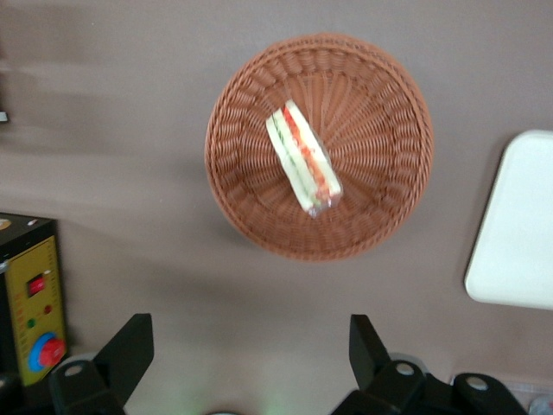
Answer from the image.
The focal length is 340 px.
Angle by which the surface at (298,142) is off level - 43 degrees
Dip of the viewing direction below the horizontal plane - 73 degrees
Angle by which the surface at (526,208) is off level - 0 degrees
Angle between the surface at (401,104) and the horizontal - 63 degrees
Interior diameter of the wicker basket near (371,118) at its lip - 274 millimetres
